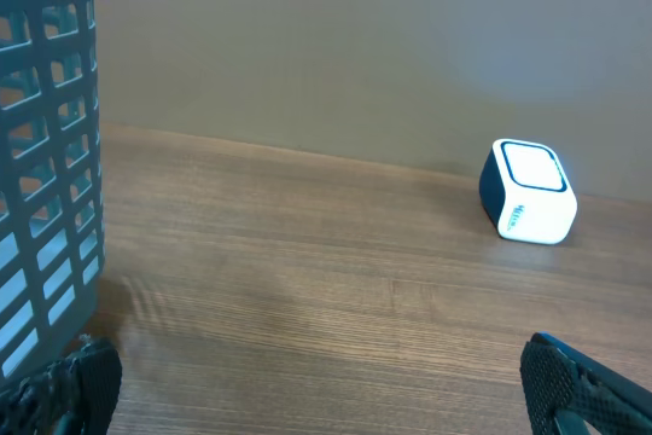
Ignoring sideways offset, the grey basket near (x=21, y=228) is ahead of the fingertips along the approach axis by 9.6 cm.
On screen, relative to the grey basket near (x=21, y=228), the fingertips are lower.
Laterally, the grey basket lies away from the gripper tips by 14.6 cm left.
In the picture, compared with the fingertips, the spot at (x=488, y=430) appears lower.
